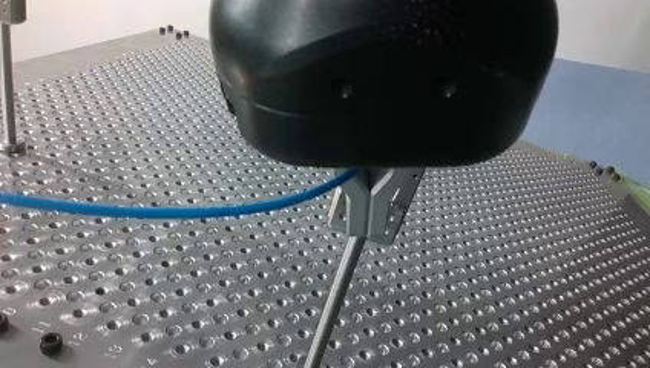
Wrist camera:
The z-distance from the camera to the metal clip at (x=376, y=206) is 15.8cm.
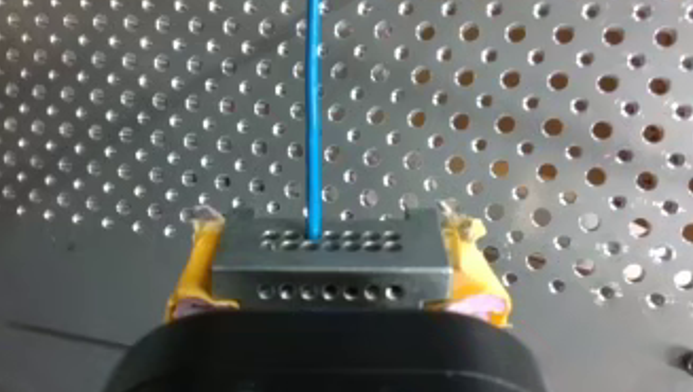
The z-distance from the camera to the dark grey holed connector block at (x=327, y=251) is 11.6cm.
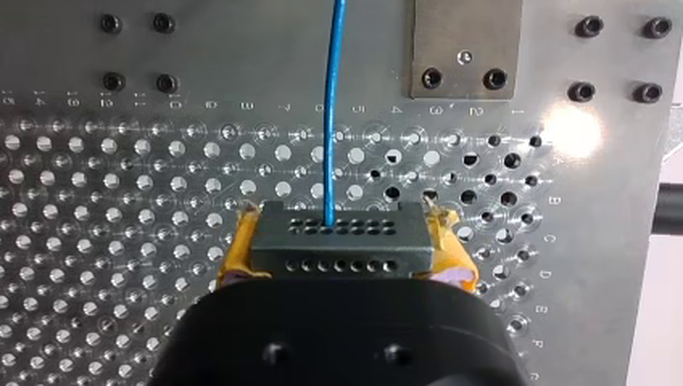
The z-distance from the camera to pixel (x=472, y=100) is 24.8cm.
